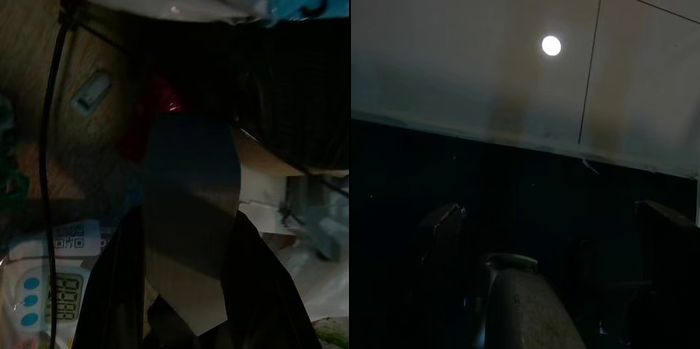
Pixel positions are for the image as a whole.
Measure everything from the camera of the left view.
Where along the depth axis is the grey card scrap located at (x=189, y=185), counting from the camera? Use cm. about 8.0 centimetres
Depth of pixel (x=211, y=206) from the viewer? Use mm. about 82 millimetres
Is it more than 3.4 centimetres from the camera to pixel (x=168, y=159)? yes
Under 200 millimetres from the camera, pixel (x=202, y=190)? yes
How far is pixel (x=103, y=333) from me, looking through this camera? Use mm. about 63 millimetres
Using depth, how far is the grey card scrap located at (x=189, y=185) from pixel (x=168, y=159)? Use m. about 0.010 metres
